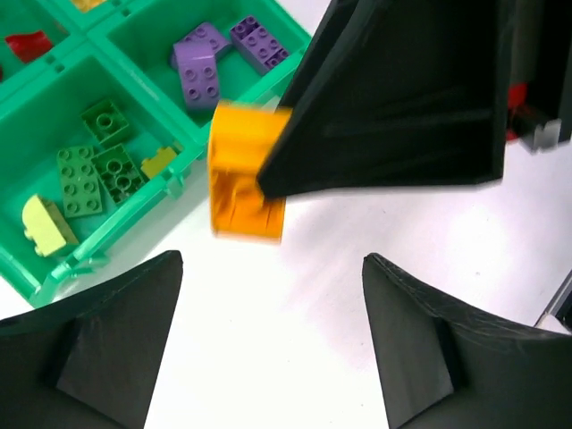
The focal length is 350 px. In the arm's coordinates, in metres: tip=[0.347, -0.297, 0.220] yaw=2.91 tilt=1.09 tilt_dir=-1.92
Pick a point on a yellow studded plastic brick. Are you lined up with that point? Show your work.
Yellow studded plastic brick: at (48, 230)
Where the gripper would land, going straight down: (232, 274)
Gap right in the image: about -0.152 m
Gap up in the image: about 0.032 m
Image right, in the arm's axes = (cos(yaw), sin(yaw)) = (cos(2.91), sin(2.91)) = (-0.973, 0.230)
Image up, in the arm's axes = (-sin(yaw), cos(yaw)) = (-0.230, -0.973)
Move = gap right * image right + gap up * image up = -0.152 * (-0.973, 0.230) + 0.032 * (-0.230, -0.973) = (0.141, -0.066) m
Goal = tip + move = (0.347, -0.297) + (0.141, -0.066) = (0.488, -0.363) m
Length of the move = sqrt(0.141^2 + (-0.066)^2) = 0.156 m
Lined up (within 0.02 m)? 0.156 >= 0.02, so no
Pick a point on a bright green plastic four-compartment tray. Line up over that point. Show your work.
Bright green plastic four-compartment tray: at (110, 53)
Where the gripper would land, going straight down: (232, 274)
Gap right in the image: about -0.103 m
Gap up in the image: about 0.159 m
Image right, in the arm's axes = (cos(yaw), sin(yaw)) = (cos(2.91), sin(2.91)) = (-0.973, 0.230)
Image up, in the arm's axes = (-sin(yaw), cos(yaw)) = (-0.230, -0.973)
Move = gap right * image right + gap up * image up = -0.103 * (-0.973, 0.230) + 0.159 * (-0.230, -0.973) = (0.064, -0.178) m
Goal = tip + move = (0.347, -0.297) + (0.064, -0.178) = (0.411, -0.475) m
Length of the move = sqrt(0.064^2 + (-0.178)^2) = 0.189 m
Lined up before the move (within 0.02 m)? 0.189 >= 0.02, so no
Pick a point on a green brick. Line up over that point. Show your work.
Green brick: at (78, 178)
Where the gripper would land, going straight down: (232, 274)
Gap right in the image: about -0.141 m
Gap up in the image: about 0.082 m
Image right, in the arm's axes = (cos(yaw), sin(yaw)) = (cos(2.91), sin(2.91)) = (-0.973, 0.230)
Image up, in the arm's axes = (-sin(yaw), cos(yaw)) = (-0.230, -0.973)
Move = gap right * image right + gap up * image up = -0.141 * (-0.973, 0.230) + 0.082 * (-0.230, -0.973) = (0.118, -0.112) m
Goal = tip + move = (0.347, -0.297) + (0.118, -0.112) = (0.465, -0.409) m
Length of the move = sqrt(0.118^2 + (-0.112)^2) = 0.163 m
Lined up before the move (within 0.02 m)? 0.163 >= 0.02, so no
